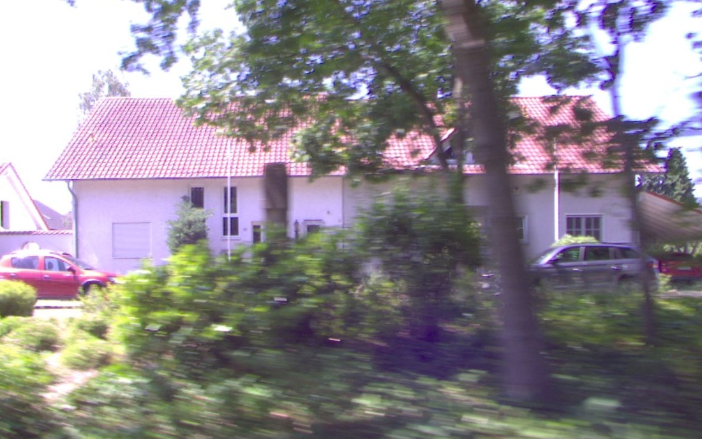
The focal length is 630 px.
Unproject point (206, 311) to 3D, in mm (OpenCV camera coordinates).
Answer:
(-1505, 911, 6351)

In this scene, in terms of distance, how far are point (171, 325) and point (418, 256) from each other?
135 inches

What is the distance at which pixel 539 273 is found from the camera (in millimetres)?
4899

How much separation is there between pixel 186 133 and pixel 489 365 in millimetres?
21584

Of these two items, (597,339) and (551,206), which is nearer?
(597,339)

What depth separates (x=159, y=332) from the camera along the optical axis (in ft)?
20.9

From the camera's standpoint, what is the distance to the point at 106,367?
6188mm

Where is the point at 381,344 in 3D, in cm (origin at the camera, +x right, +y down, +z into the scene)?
(39, 158, 815)

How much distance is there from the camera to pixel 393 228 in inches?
324

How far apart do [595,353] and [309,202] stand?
55.8 ft

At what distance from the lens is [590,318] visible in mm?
10059

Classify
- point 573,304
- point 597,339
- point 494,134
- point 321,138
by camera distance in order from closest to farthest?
point 494,134 < point 597,339 < point 573,304 < point 321,138

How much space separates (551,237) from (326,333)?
60.0ft

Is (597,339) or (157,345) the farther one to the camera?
(597,339)

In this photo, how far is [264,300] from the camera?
6.51 m

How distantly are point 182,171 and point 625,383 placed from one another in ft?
63.8

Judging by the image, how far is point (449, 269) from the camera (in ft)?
25.8

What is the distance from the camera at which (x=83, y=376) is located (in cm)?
687

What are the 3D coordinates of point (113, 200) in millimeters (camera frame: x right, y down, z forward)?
(-9074, -724, 23242)

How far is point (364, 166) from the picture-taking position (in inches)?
517

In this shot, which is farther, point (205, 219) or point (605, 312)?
point (205, 219)

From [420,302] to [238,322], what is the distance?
276cm

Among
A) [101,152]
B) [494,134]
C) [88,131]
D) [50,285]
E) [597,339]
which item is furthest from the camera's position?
[88,131]
